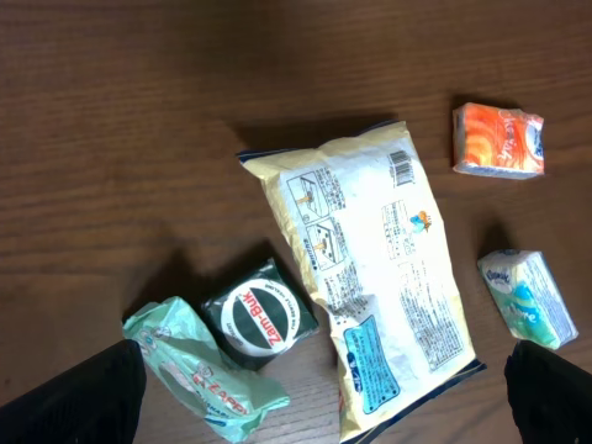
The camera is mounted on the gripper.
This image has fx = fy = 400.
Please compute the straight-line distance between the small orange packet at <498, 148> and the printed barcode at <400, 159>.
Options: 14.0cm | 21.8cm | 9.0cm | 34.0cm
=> 9.0cm
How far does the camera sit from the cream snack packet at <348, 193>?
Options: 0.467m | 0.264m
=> 0.264m
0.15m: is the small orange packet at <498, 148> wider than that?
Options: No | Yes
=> No
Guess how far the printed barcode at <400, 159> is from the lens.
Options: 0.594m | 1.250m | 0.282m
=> 0.282m
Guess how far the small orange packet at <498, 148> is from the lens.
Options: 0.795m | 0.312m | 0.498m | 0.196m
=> 0.312m
